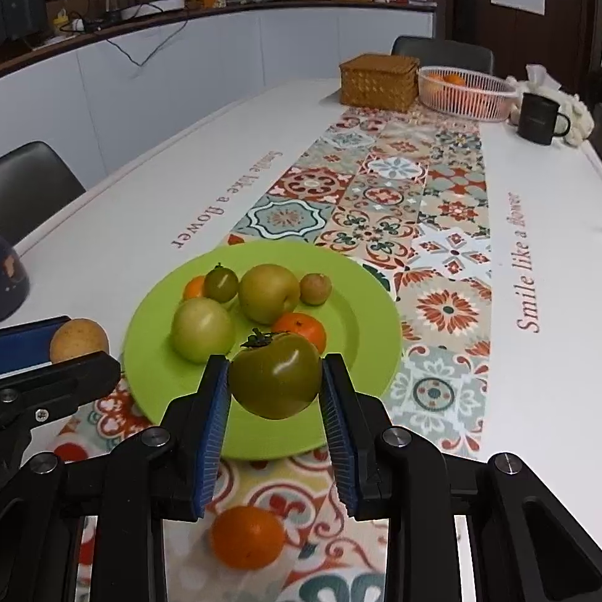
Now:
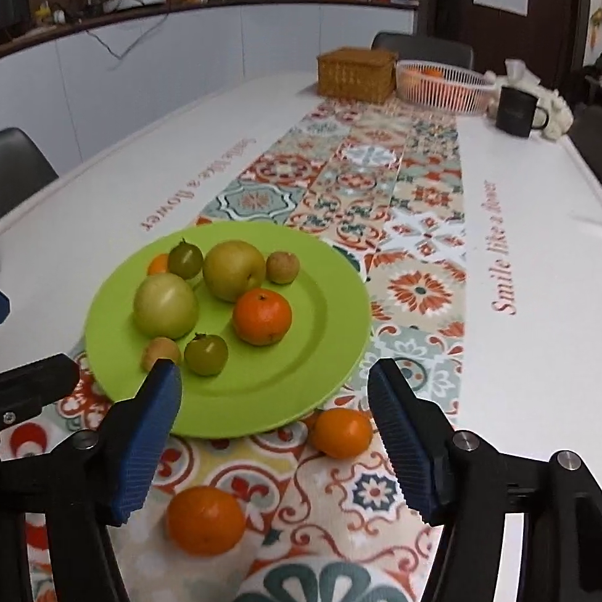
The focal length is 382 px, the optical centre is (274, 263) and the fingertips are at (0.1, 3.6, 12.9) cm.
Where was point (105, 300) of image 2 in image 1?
[142, 322]
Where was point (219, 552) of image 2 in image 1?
[260, 566]
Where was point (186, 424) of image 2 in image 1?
[228, 444]
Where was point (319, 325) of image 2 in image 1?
[352, 346]
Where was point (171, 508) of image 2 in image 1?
[213, 526]
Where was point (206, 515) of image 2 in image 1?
[249, 533]
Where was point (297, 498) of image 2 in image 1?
[331, 514]
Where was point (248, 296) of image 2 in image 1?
[284, 320]
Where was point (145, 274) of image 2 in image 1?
[181, 297]
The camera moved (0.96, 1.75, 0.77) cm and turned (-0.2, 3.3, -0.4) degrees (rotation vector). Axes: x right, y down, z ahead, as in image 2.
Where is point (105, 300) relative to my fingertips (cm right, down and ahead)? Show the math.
Match in image 1: (142, 322)
Lens distortion: large, but it has little effect on this depth
With the camera's turn undone = (142, 322) rotated by (0.2, -3.3, 0.4) degrees = (117, 321)
Disparity in y = 321 - 300 = 21 px
Pixels from centre = 321 - 263 = 58 px
Depth = (focal length * move down - pixels from centre * move ahead) / disparity = (382 * 1.75 - 58 * 0.77) / 21 = (668.5 - 44.66) / 21 = 623.84 / 21 = 29.7 cm
Right of the camera ≈ -14.2 cm
Down from the camera ≈ 3.1 cm
From the fingertips = (right, down, depth) - fingertips = (-14.2, 3.1, 29.7) - (0.1, 3.6, 12.9) = (-14.3, -0.5, 16.8) cm
Would closing now pinch that exact spot? no
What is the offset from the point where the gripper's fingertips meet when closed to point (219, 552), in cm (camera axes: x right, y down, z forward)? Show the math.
Match in image 1: (260, 566)
Lens distortion: too large to triangulate
Depth by eye ≈ 14.8 cm
Right of the camera ≈ -2.7 cm
Down from the camera ≈ 14.4 cm
From the fingertips = (right, down, depth) - fingertips = (-2.7, 14.4, 14.8) - (0.1, 3.6, 12.9) = (-2.8, 10.8, 1.9) cm
Would closing now pinch that exact spot? no
